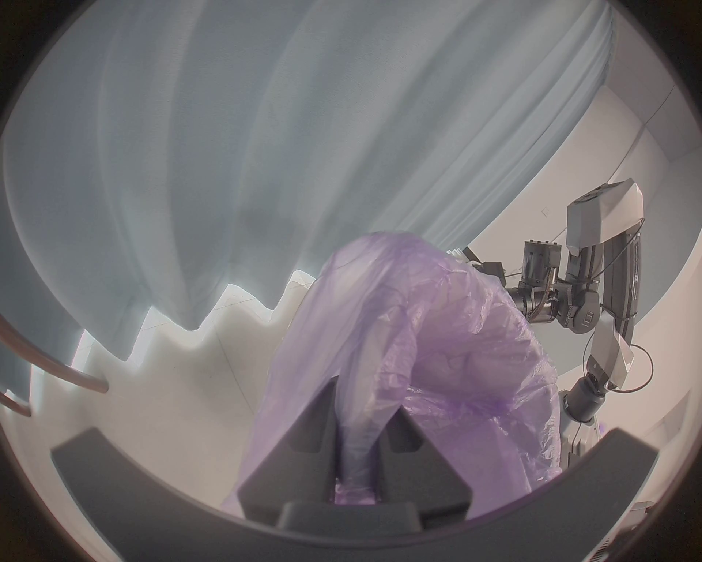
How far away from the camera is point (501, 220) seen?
67.09 inches

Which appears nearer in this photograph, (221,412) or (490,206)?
(221,412)

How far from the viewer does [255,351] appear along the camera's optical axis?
42.7cm

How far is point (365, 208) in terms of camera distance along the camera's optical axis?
0.443m

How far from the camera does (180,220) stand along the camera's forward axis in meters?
0.165

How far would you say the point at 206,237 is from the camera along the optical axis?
248 millimetres

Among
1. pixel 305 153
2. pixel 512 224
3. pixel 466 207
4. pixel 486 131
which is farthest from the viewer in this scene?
pixel 512 224

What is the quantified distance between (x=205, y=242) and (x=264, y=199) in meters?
0.119

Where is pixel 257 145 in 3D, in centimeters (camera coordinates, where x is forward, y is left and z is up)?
(22.5, 13.6, 20.0)

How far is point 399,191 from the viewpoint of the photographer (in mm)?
398

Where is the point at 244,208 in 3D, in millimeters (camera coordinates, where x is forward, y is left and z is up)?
(304, 193, 132)

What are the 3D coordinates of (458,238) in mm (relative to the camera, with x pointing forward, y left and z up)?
(1283, -799, 323)

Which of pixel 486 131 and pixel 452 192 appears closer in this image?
pixel 486 131

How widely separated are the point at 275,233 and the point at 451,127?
0.407 meters

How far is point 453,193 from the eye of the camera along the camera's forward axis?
2.030 feet

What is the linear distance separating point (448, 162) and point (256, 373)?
0.748 m

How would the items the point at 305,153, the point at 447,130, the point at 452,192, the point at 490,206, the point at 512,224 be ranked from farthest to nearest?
the point at 512,224 → the point at 490,206 → the point at 452,192 → the point at 447,130 → the point at 305,153

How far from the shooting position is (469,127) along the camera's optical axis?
0.363 m

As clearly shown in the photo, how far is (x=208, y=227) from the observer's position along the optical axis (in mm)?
243

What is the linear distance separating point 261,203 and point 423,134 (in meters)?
0.339

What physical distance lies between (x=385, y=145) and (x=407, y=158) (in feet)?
0.172

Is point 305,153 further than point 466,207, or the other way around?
point 466,207

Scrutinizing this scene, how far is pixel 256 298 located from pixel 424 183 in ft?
1.869
